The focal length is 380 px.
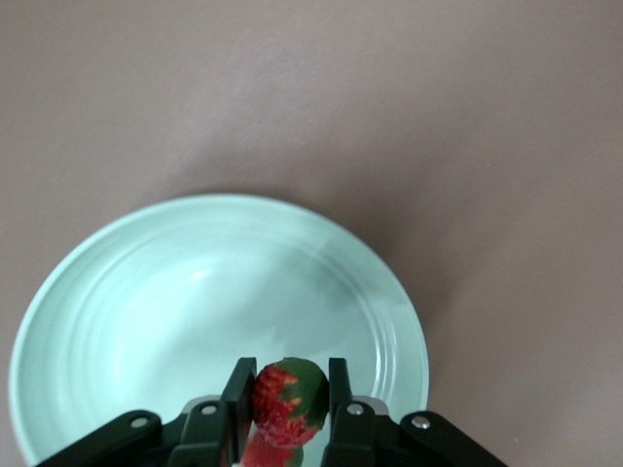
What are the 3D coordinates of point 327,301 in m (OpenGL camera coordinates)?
(0.007, -0.033, -0.197)

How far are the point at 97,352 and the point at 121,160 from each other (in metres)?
0.098

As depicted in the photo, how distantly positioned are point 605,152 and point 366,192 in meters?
0.133

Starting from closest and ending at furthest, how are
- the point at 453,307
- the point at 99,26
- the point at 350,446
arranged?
the point at 350,446 < the point at 99,26 < the point at 453,307

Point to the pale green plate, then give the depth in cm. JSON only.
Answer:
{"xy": [146, 310], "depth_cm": 19.0}

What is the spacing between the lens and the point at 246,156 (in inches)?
7.30

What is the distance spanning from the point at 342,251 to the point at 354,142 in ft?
0.181

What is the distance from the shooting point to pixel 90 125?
6.93 inches

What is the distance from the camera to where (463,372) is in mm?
218

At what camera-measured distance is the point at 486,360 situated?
0.218 metres

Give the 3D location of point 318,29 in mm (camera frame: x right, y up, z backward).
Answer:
(2, 99, -178)

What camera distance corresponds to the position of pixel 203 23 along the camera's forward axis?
17.3 cm

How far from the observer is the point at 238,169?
0.186 m

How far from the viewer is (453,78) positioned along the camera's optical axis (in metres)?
0.188

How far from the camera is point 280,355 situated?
0.201 meters

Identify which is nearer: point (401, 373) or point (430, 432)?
point (430, 432)

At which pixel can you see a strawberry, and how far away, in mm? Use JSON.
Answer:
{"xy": [287, 405], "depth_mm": 134}

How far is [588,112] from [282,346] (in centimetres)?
20.3
